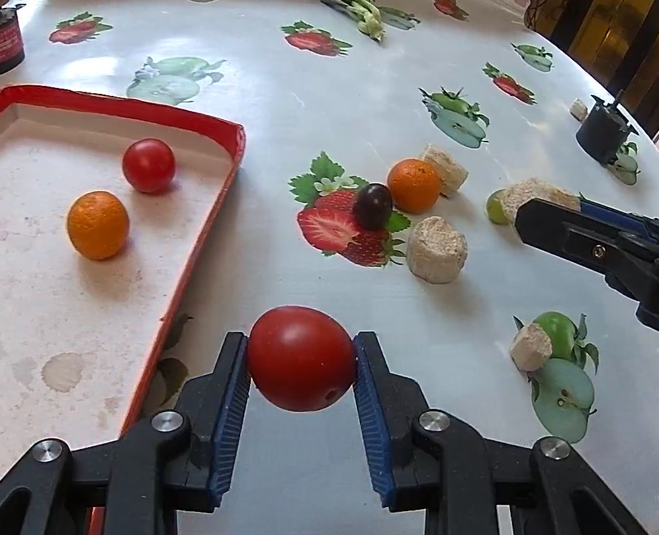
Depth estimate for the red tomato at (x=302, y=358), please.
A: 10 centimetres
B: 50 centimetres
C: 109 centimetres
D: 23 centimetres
A: 10 centimetres
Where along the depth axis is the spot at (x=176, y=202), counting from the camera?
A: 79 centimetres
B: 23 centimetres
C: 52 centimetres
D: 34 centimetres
B: 23 centimetres
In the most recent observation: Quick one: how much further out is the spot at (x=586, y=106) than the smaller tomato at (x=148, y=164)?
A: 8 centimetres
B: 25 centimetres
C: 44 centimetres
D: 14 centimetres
B: 25 centimetres
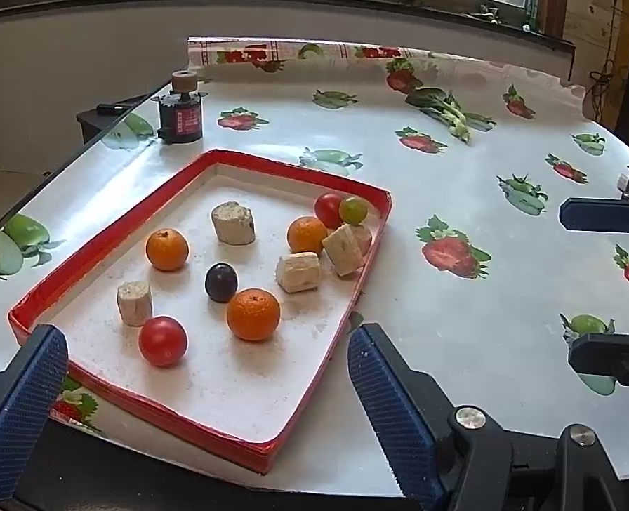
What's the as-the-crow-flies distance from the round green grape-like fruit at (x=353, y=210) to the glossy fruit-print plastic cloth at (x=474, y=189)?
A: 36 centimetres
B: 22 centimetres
B: 22 centimetres
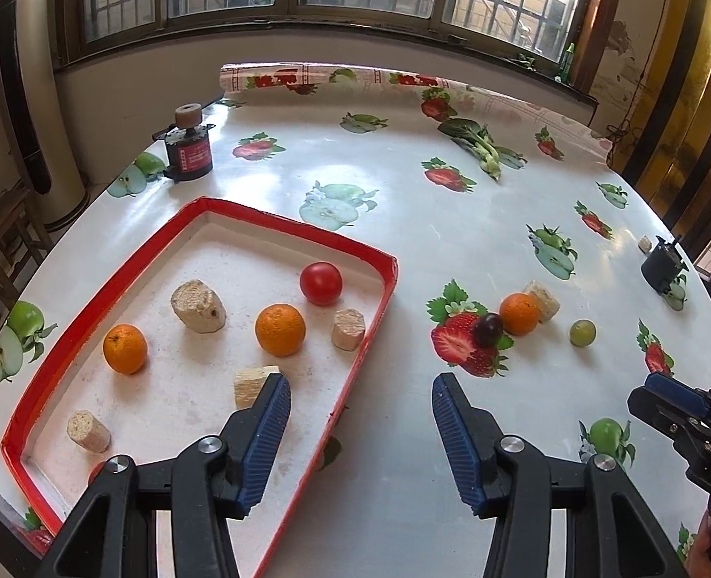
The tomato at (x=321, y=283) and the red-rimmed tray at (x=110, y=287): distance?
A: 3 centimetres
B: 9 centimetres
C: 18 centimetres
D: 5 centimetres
C: 18 centimetres
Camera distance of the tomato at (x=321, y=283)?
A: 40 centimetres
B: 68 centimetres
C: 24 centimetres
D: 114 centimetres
C: 24 centimetres
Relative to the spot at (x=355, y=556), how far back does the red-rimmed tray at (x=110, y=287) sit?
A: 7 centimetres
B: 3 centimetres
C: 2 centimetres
A: 7 centimetres
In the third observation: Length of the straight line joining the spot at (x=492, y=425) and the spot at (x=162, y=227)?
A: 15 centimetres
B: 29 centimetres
B: 29 centimetres
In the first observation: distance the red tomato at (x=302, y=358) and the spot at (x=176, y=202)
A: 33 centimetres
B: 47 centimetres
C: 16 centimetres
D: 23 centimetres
C: 16 centimetres
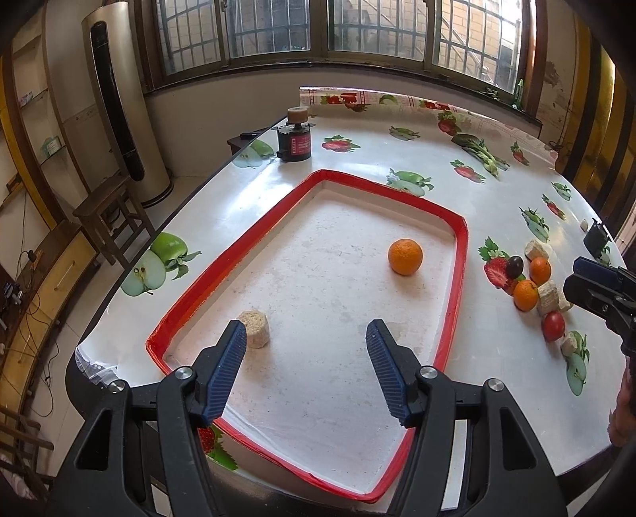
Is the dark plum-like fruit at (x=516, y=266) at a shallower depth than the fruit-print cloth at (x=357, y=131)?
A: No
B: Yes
B: Yes
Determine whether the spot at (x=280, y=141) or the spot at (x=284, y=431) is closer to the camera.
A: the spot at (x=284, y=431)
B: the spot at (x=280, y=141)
A: the spot at (x=284, y=431)
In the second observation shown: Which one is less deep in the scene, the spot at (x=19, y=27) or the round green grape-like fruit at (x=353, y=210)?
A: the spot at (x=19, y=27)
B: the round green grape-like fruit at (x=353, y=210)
B: the round green grape-like fruit at (x=353, y=210)
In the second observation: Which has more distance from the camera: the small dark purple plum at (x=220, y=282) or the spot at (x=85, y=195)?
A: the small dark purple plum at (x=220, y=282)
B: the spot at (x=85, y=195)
B: the spot at (x=85, y=195)
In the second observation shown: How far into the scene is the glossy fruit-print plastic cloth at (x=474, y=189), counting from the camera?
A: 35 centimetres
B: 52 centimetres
B: 52 centimetres
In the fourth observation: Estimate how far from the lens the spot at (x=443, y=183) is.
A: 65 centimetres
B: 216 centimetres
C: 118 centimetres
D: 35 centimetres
D: 35 centimetres
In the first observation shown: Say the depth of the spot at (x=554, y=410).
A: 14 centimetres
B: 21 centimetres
B: 21 centimetres
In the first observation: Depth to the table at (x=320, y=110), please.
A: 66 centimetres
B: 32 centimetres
B: 32 centimetres
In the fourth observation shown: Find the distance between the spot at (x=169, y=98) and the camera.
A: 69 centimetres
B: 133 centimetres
B: 133 centimetres
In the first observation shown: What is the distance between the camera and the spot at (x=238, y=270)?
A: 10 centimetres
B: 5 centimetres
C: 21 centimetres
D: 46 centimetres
C: 21 centimetres
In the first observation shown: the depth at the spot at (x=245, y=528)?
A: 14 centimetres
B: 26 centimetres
A: 14 centimetres
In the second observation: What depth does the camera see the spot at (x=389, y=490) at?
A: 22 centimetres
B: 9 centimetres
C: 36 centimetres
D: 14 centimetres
A: 22 centimetres
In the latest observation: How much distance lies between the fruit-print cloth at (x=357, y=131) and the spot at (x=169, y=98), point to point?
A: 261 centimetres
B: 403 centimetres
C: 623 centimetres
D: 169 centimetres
D: 169 centimetres
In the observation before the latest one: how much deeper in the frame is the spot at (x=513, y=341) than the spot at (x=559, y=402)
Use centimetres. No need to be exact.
4 centimetres
